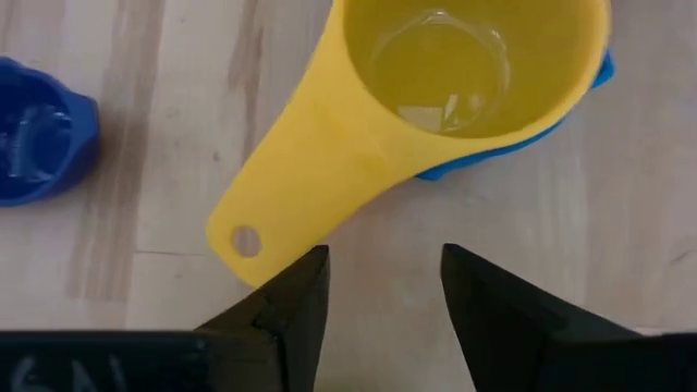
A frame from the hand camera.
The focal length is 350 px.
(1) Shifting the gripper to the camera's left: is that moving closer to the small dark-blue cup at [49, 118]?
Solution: yes
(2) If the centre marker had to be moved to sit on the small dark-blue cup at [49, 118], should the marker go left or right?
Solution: left
